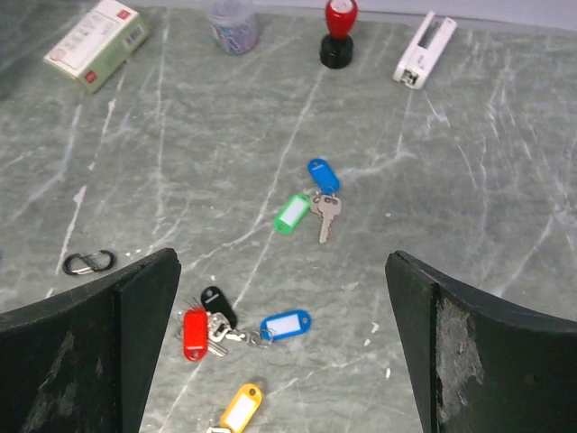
Moving your eyes upward from the bottom of the picture, which do you hit first: the yellow-tagged key near (245, 403) or the blue-tagged key near (291, 324)?

The yellow-tagged key.

If a rail moved the gripper sideways until it reached the red-tagged key near (195, 327), would it carry the gripper right or left in the camera image?

Left.

Which side of the photo is the red-tagged key near (195, 327) not on, left or right?

Right.

